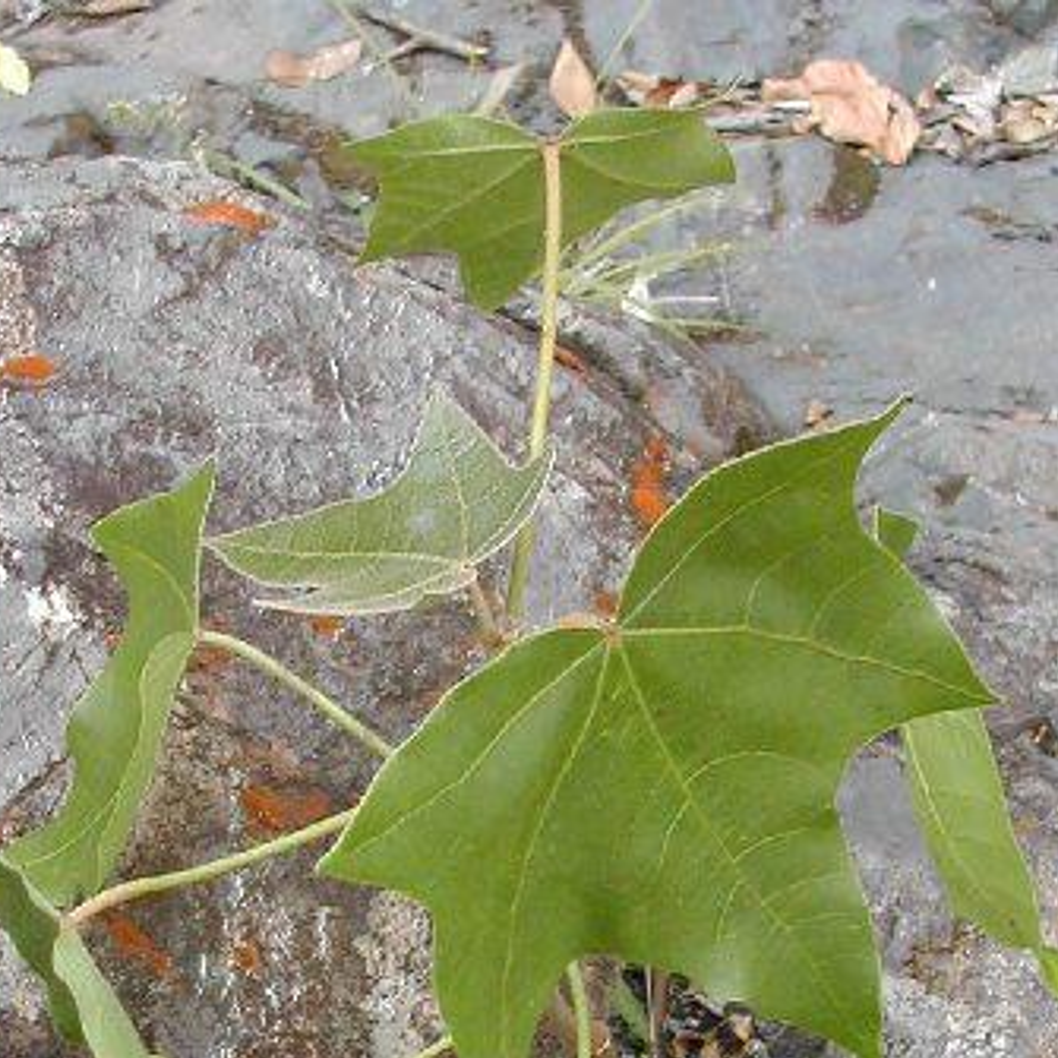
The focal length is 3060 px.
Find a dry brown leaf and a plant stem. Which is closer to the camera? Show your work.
Dry brown leaf: at (851, 108), depth ~ 127.7 cm
Plant stem: at (538, 374), depth ~ 80.9 cm
Comparison: 80.9 < 127.7
Answer: plant stem
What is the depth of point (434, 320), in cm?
97.6
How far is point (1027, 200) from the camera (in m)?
1.248
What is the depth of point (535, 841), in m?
0.681
